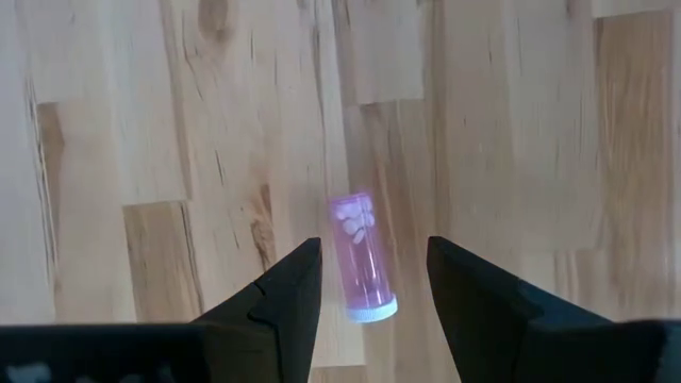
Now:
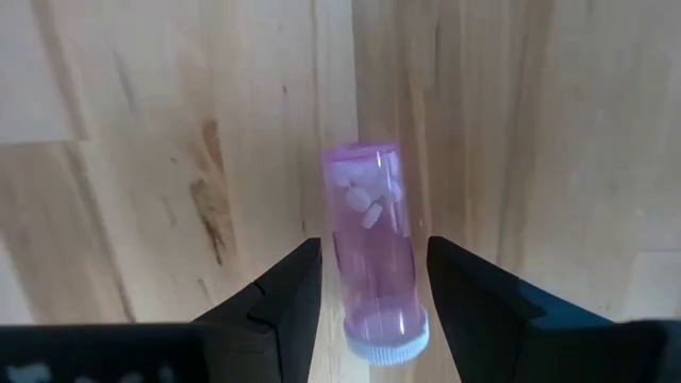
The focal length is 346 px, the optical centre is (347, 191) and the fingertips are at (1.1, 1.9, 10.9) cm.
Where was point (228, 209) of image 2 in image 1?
[272, 237]
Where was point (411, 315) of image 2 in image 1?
[387, 288]
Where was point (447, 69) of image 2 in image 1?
[395, 153]
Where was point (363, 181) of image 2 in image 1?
[352, 215]
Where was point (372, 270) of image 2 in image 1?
[361, 267]
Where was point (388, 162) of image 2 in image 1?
[365, 202]
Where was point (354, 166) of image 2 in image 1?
[347, 206]
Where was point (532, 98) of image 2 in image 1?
[444, 166]
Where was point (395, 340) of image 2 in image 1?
[376, 306]
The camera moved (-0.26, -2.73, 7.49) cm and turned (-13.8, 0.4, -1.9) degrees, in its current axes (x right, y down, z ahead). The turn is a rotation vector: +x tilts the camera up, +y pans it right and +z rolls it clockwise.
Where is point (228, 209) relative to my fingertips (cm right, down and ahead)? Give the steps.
Match in image 1: (272, 237)
Lens distortion: small
Without the rotation = (272, 237) rotated by (13.8, -0.4, 1.9) degrees = (270, 151)
Shift in y = 151 − 209 = -58 px
Pixels from centre = 151 − 191 = -40 px
Depth = (focal length × move down − pixels from centre × move ahead) ÷ shift = (346 × (-2.73) − (-40) × 7.49) ÷ (-58) = (-944.58 − (-299.6)) ÷ (-58) = -644.98 ÷ (-58) = 11.1 cm
Right of the camera = (x − centre x) × depth ÷ focal length = (228 − 347) × 11.1 ÷ 346 = -3.8 cm
Down from the camera = (y − centre y) × depth ÷ focal length = (209 − 191) × 11.1 ÷ 346 = 0.6 cm
Offset = (right, down, depth) − fingertips = (-3.8, 0.6, 11.1) − (1.1, 1.9, 10.9) = (-4.9, -1.3, 0.2) cm
Between the fingers? maybe
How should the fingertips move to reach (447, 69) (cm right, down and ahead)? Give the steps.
Match in image 1: (395, 153)
Lens distortion: small
Without the rotation = (395, 153) rotated by (13.8, -0.4, 1.9) degrees = (398, 66)
Shift in x = 398 − 447 = -49 px
Pixels from centre = 398 − 347 = 51 px
Depth = (focal length × move right − pixels from centre × move ahead) ÷ shift = (346 × (-0.26) − 51 × 7.49) ÷ (-49) = (-89.96 − 381.99) ÷ (-49) = -471.95 ÷ (-49) = 9.6 cm
Right of the camera = (x − centre x) × depth ÷ focal length = (447 − 347) × 9.6 ÷ 346 = 2.8 cm
Down from the camera = (y − centre y) × depth ÷ focal length = (69 − 191) × 9.6 ÷ 346 = -3.4 cm
Offset = (right, down, depth) − fingertips = (2.8, -3.4, 9.6) − (1.1, 1.9, 10.9) = (1.7, -5.3, -1.3) cm
Between the fingers? no
